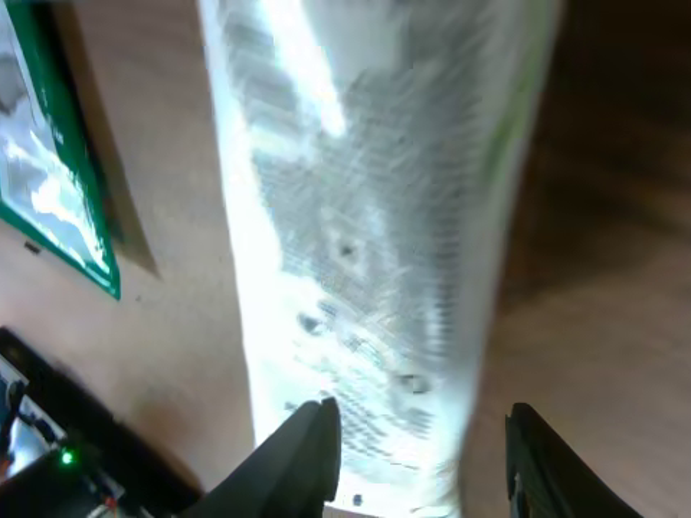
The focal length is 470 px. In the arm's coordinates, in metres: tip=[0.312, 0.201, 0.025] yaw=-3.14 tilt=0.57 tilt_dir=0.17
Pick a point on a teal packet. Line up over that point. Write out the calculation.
Teal packet: at (20, 143)
Where the gripper would land: (475, 344)
Gap right in the image ≈ -0.200 m
Gap up in the image ≈ 0.024 m
Image right, in the arm's axes = (cos(yaw), sin(yaw)) = (cos(-3.14), sin(-3.14)) = (-1.000, -0.002)
Image up, in the arm's axes = (-sin(yaw), cos(yaw)) = (0.002, -1.000)
Move = gap right * image right + gap up * image up = -0.200 * (-1.000, -0.002) + 0.024 * (0.002, -1.000) = (0.200, -0.024) m
New position = tip + move = (0.312, 0.201) + (0.200, -0.024) = (0.512, 0.177) m
Length of the move = sqrt(0.200^2 + (-0.024)^2) = 0.201 m
Lined up already (within 0.02 m)? 0.201 >= 0.02, so no
